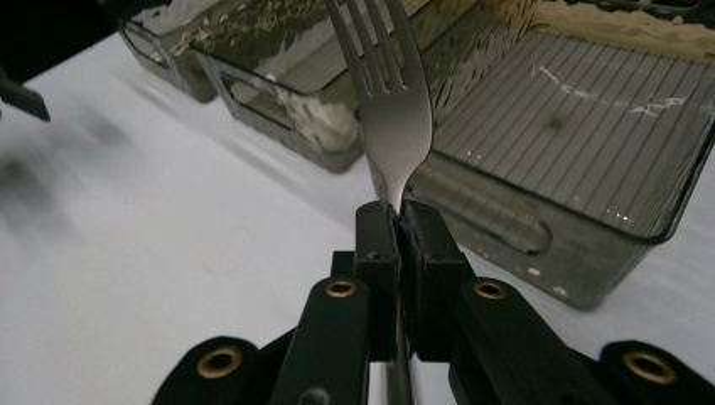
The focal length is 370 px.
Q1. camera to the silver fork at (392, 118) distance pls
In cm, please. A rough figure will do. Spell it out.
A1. twelve centimetres

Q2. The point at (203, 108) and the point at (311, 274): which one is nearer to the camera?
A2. the point at (311, 274)

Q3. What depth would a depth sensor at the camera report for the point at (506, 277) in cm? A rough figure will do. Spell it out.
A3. twenty-one centimetres

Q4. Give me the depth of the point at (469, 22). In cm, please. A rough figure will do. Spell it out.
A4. twenty-six centimetres

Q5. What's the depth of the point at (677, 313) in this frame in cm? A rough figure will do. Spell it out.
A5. eighteen centimetres

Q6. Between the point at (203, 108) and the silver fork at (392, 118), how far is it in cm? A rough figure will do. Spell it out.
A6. thirty-one centimetres

